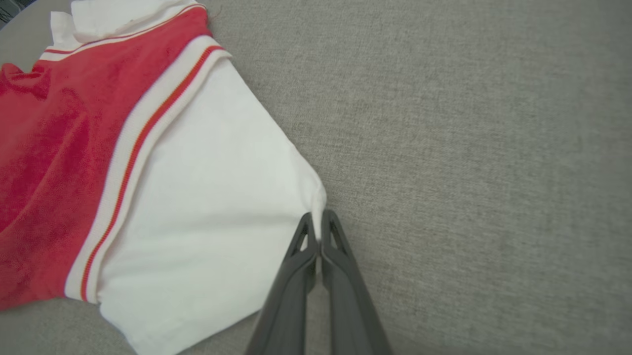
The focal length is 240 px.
Please report how much more distance separates the camera from point x=183, y=100 than from point x=293, y=151.
Answer:
0.023 metres, approximately.
Please report how much more distance separates the camera from point x=132, y=265 than from point x=470, y=244.
Answer:
0.027 metres, approximately.
How far would I have to move to get from point x=49, y=326 to point x=217, y=276 in a straight line?
Answer:
Just about 0.109 metres.
What distance is point x=49, y=326 from the camera at?
Answer:
Somewhere near 0.124 metres.
Please report the distance between the lens and point x=443, y=161.
Answer:
The camera is 0.107 metres from point x=443, y=161.
Estimate the distance from the camera to point x=217, y=276.
Answer:
It's 0.111 metres away.
Tell me how far it is between point x=293, y=151 and point x=132, y=265.
Answer:
Somewhere around 0.100 metres.
